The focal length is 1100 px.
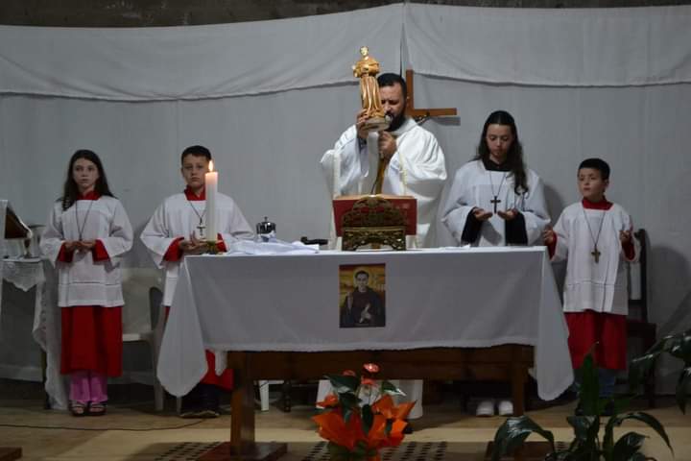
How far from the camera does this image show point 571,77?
27.6ft

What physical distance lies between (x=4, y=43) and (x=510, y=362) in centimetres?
541

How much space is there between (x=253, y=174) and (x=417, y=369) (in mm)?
3701

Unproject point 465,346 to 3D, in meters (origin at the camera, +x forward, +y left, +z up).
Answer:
(5.34, -0.58, -0.56)

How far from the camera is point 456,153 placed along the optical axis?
848 cm

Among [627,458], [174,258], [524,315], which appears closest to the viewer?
[627,458]

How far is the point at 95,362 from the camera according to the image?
8.00 meters

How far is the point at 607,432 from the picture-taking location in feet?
13.1

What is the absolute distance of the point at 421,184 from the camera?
6.96 meters

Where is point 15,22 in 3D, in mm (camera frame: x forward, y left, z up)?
(9398, 2808, 1770)

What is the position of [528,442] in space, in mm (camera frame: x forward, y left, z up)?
(5926, -982, -1136)

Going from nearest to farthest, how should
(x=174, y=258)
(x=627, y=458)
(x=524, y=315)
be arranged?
(x=627, y=458) < (x=524, y=315) < (x=174, y=258)

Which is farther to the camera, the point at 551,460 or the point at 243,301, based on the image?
the point at 243,301

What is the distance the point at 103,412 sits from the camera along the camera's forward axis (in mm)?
8016

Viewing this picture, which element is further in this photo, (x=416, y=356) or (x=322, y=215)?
(x=322, y=215)

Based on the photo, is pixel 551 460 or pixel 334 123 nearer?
pixel 551 460

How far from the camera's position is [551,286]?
525 centimetres

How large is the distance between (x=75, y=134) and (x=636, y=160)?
14.8 feet

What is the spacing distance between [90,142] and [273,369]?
4.03 m

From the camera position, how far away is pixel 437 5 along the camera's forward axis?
8414 mm

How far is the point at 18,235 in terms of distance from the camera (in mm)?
6617

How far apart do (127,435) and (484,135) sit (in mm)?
3152

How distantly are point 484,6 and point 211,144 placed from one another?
8.10 feet
